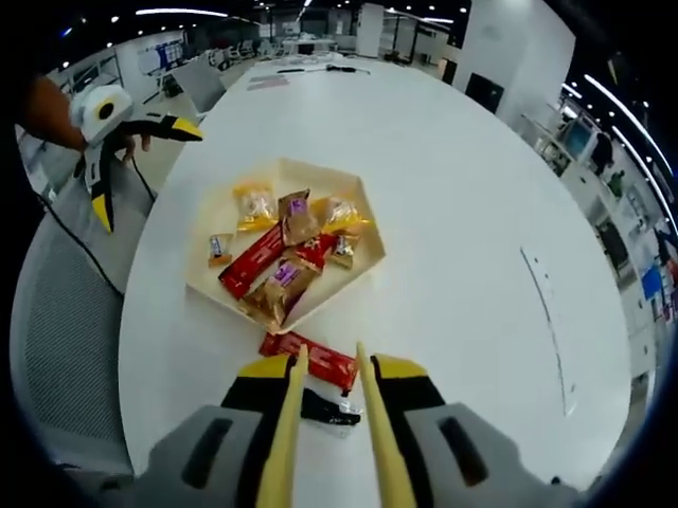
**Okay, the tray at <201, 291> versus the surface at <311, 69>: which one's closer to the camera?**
tray at <201, 291>

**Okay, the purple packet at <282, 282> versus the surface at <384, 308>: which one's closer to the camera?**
purple packet at <282, 282>

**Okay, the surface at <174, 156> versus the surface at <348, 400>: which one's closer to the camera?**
surface at <348, 400>

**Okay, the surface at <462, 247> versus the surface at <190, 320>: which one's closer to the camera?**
surface at <190, 320>

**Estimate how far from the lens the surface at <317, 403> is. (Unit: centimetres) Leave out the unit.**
15.3

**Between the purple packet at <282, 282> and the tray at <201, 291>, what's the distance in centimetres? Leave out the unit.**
7.7

